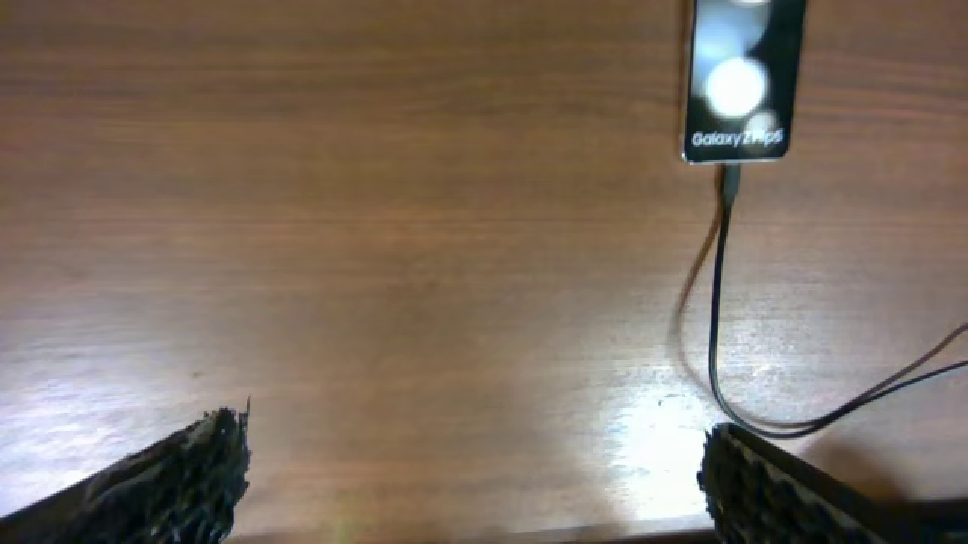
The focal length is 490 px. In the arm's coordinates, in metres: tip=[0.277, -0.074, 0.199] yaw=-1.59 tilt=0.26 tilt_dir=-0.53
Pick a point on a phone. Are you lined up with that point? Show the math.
Phone: pixel (747, 30)
Going straight down, the gripper lands at: (438, 250)
Error right in the picture ≈ 0.183 m
Error up in the picture ≈ 0.132 m
Picture right, in the arm's axes = (cos(yaw), sin(yaw)) = (cos(-1.59), sin(-1.59)) = (-0.019, -1.000)
Picture up, in the arm's axes = (-sin(yaw), cos(yaw)) = (1.000, -0.019)
Move = error right * picture right + error up * picture up = 0.183 * (-0.019, -1.000) + 0.132 * (1.000, -0.019) = (0.129, -0.186) m
Target = tip + move = (0.277, -0.074) + (0.129, -0.186) = (0.406, -0.260) m
Distance to move = sqrt(0.129^2 + (-0.186)^2) = 0.226 m
Lined up (within 0.02 m)? 0.226 >= 0.02, so no
